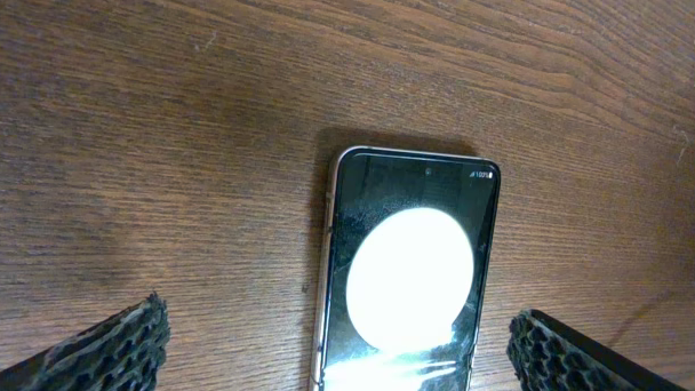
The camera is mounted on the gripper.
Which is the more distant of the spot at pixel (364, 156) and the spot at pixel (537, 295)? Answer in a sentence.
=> Of the spot at pixel (364, 156) and the spot at pixel (537, 295), the one with the larger depth is the spot at pixel (537, 295).
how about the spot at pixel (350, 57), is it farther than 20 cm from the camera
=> No.
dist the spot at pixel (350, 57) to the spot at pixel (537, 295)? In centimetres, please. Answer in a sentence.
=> The direct distance between the spot at pixel (350, 57) and the spot at pixel (537, 295) works out to 14.3 cm.
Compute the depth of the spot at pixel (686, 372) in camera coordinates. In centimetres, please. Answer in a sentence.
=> Relative to the camera, the spot at pixel (686, 372) sits at a depth of 25.3 cm.
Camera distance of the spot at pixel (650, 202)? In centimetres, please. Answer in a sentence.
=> The depth of the spot at pixel (650, 202) is 20.9 cm.
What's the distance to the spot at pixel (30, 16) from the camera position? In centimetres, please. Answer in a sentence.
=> The spot at pixel (30, 16) is at a depth of 9.0 cm.
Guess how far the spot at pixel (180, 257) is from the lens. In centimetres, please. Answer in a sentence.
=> Relative to the camera, the spot at pixel (180, 257) sits at a depth of 11.1 cm.
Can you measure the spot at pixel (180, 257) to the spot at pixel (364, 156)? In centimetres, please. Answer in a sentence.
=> The distance of the spot at pixel (180, 257) from the spot at pixel (364, 156) is about 6.5 cm.
